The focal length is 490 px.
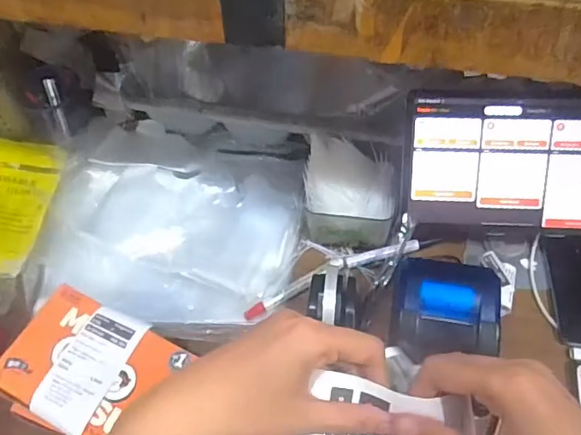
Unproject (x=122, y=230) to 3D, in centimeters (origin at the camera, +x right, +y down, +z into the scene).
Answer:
(-21.6, 1.7, 64.3)

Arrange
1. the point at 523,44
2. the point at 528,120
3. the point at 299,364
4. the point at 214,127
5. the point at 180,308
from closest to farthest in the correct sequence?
the point at 299,364 → the point at 523,44 → the point at 528,120 → the point at 180,308 → the point at 214,127

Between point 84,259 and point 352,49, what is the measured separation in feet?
1.48

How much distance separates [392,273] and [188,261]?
0.822 feet

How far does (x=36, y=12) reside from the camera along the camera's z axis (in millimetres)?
384

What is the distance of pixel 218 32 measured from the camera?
36.7 cm

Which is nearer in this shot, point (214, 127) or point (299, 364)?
point (299, 364)

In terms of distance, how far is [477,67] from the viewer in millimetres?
344

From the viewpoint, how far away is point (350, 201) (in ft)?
2.07

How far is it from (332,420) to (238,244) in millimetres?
384

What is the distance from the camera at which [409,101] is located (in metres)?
0.57

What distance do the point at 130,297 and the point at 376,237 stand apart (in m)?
0.33

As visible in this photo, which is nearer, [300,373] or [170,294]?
[300,373]

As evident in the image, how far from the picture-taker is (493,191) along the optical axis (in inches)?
22.80

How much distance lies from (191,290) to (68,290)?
0.15m

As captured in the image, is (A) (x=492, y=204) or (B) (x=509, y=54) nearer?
(B) (x=509, y=54)

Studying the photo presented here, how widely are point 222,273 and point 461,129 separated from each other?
332mm

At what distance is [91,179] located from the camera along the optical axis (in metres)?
0.70

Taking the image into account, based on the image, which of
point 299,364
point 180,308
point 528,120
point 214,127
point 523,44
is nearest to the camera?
point 299,364

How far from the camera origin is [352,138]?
638 mm

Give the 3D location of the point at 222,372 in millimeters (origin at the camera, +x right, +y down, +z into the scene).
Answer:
(-34, 76, 243)

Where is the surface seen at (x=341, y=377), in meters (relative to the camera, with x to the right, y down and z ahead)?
(0.029, 0.090, 0.277)

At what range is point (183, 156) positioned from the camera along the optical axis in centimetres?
71.6
